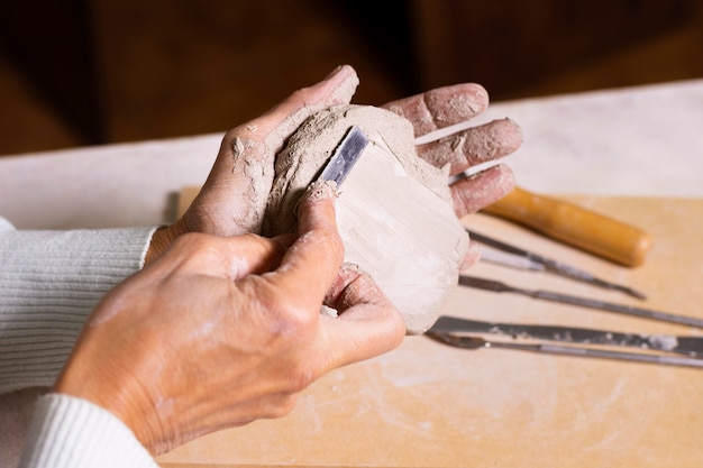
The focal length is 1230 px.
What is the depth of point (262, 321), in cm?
44.6
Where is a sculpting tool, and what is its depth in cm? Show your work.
Location: (545, 265)
Edges: (468, 234), (646, 296)
Span in pixels = √((646 − 468)² + (296 − 234)²) = 188 px
True span ≈ 9.8 cm
Distance = focal length × true span / span in pixels = 1230 × 9.8 / 188 = 64.1 cm
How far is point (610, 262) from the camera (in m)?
0.649
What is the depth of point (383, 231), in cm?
54.5
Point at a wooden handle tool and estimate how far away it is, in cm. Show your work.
Location: (574, 226)
Edges: (498, 201), (648, 250)
Span in pixels = √((648 − 498)² + (250 − 201)²) = 158 px
True span ≈ 8.3 cm
Distance = focal length × true span / span in pixels = 1230 × 8.3 / 158 = 64.6 cm
